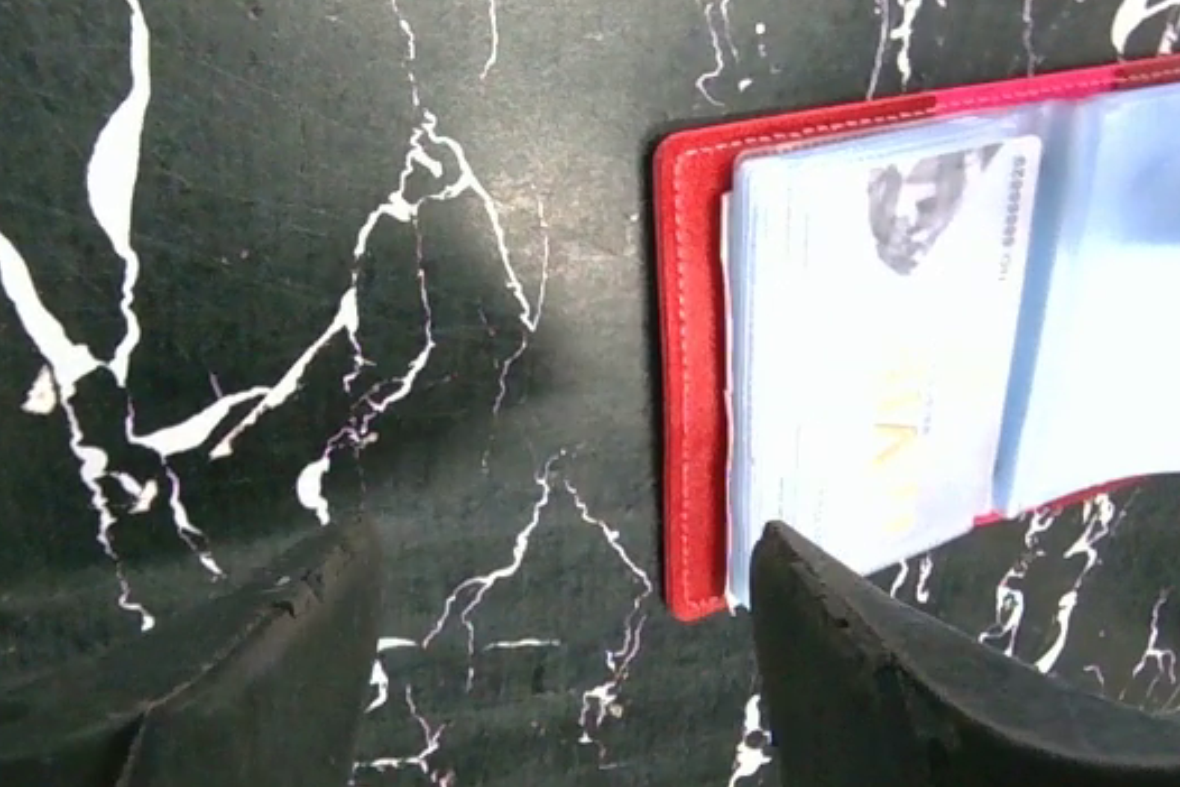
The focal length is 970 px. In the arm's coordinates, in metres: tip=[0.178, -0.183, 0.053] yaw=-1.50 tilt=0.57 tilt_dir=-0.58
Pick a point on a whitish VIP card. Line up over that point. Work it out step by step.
Whitish VIP card: at (920, 216)
Where the gripper would land: (492, 435)
Offset right in the picture ≈ 0.078 m
Offset up in the picture ≈ 0.038 m
Picture right, in the arm's axes = (cos(yaw), sin(yaw)) = (cos(-1.50), sin(-1.50)) = (0.071, -0.997)
Picture up, in the arm's axes = (-sin(yaw), cos(yaw)) = (0.997, 0.071)
Move = offset right · picture right + offset up · picture up = 0.078 · (0.071, -0.997) + 0.038 · (0.997, 0.071) = (0.043, -0.075) m
Target = tip + move = (0.178, -0.183) + (0.043, -0.075) = (0.221, -0.258) m
Distance to move = √(0.043² + (-0.075)²) = 0.086 m
Lined up before the move (within 0.02 m)? 0.086 ≥ 0.02, so no
